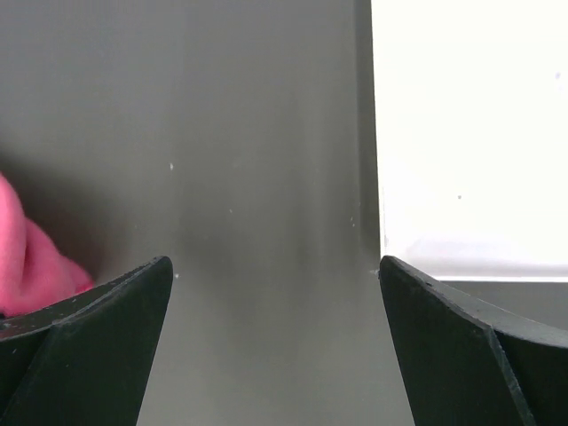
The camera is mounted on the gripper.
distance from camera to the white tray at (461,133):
25.6 centimeters
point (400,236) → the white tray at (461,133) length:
8.8 centimeters
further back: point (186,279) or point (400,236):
point (186,279)
